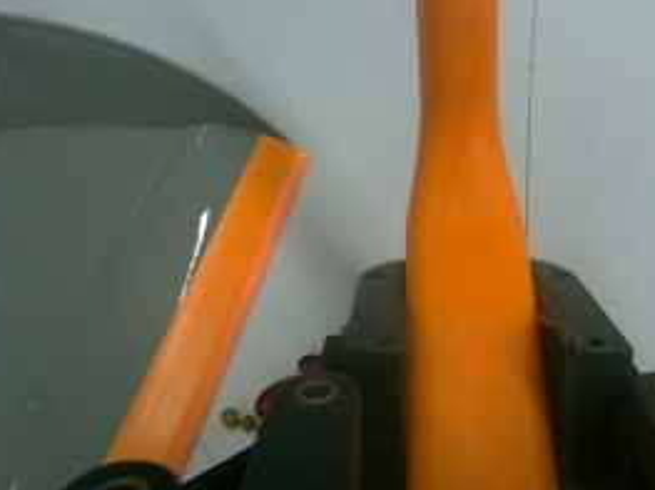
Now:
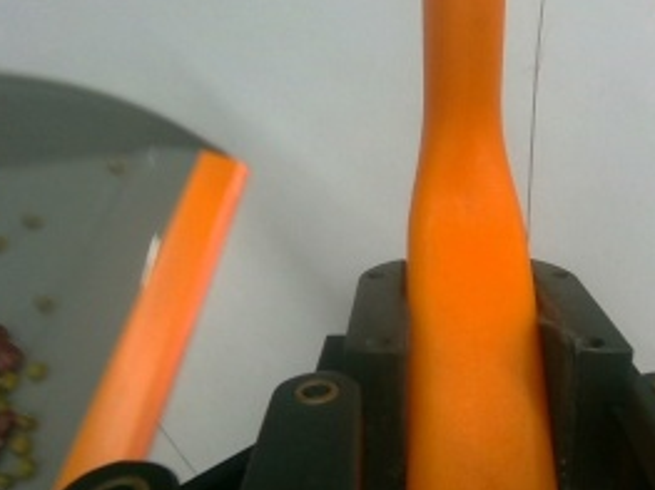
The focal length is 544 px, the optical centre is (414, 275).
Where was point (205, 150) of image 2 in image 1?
[265, 132]
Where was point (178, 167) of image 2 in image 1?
[234, 147]
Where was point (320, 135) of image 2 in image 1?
[385, 125]
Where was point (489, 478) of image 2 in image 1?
moved
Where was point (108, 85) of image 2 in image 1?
[164, 50]
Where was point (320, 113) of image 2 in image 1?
[386, 100]
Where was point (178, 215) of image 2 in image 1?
[233, 201]
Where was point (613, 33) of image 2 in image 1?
out of view
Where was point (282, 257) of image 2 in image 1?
[340, 256]
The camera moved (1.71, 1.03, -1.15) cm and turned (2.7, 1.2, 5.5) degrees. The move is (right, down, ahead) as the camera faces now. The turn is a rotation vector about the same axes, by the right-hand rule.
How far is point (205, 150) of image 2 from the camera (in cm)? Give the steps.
In image 1: (265, 132)
Lens distortion: small
Without the rotation = (265, 132) rotated by (-2.7, -1.2, -5.5) degrees = (243, 174)
Parallax in x = 243 − 205 = 38 px
Pixels from centre = 243 − 414 = -171 px
Depth = (focal length × move right − pixels from centre × move ahead) / parallax = (544 × 1.71 − (-171) × (-1.15)) / 38 = (930.24 − 196.65) / 38 = 733.59 / 38 = 19.3 cm
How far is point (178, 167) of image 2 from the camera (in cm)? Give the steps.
In image 1: (234, 147)
Lens distortion: small
Without the rotation = (234, 147) rotated by (-2.7, -1.2, -5.5) degrees = (213, 191)
Parallax in x = 213 − 178 = 35 px
Pixels from centre = 213 − 414 = -201 px
Depth = (focal length × move right − pixels from centre × move ahead) / parallax = (544 × 1.71 − (-201) × (-1.15)) / 35 = (930.24 − 231.15) / 35 = 699.09 / 35 = 20.0 cm
